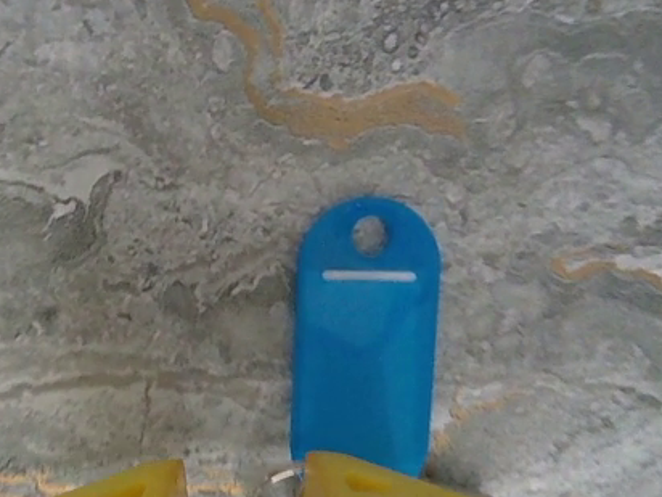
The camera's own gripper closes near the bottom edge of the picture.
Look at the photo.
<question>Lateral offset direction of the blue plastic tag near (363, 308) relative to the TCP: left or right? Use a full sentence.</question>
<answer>Relative to the end effector, the blue plastic tag near (363, 308) falls on the right.</answer>
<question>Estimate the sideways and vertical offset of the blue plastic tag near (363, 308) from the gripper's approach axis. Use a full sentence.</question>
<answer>Aligning the claw with the blue plastic tag near (363, 308) in the end effector's frame takes 1.8 cm to the right and 2.2 cm up.</answer>
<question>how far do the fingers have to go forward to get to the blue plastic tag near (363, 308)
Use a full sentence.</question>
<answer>In the pointing direction, the distance still to close between the jaws and the blue plastic tag near (363, 308) is 1.5 cm.</answer>
